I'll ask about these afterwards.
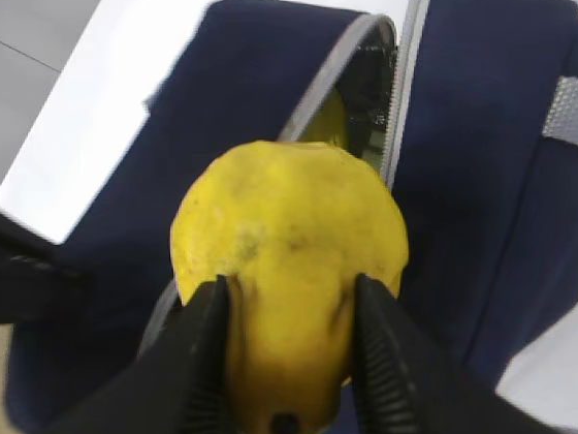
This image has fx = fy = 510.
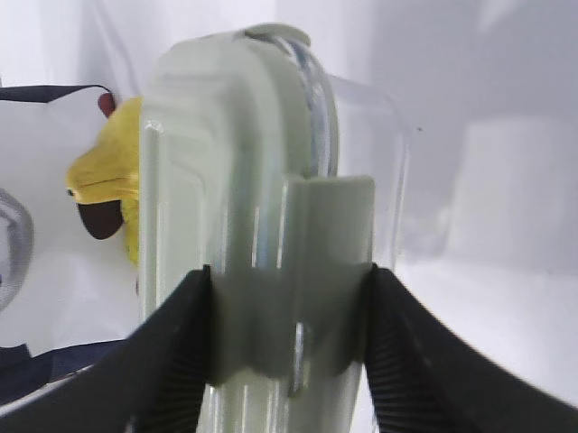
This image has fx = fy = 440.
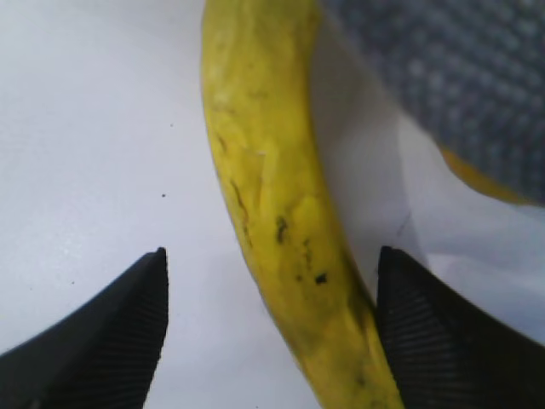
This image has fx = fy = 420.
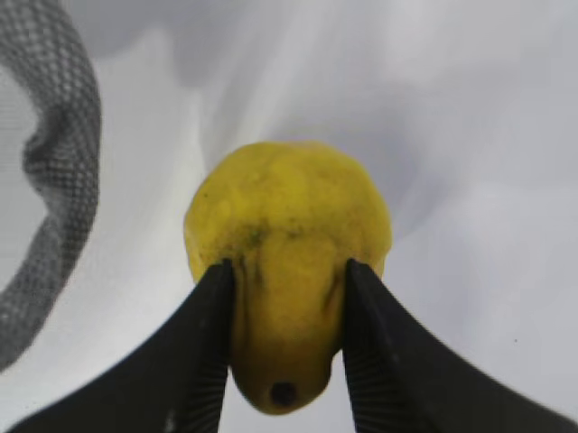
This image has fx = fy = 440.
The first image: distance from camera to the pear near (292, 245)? That's 10.4 cm.
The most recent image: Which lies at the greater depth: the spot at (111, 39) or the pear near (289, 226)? I'd go with the spot at (111, 39).
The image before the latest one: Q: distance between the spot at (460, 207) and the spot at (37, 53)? Close to 16.6 cm.
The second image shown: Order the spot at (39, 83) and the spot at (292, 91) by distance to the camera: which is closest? I'd say the spot at (292, 91).
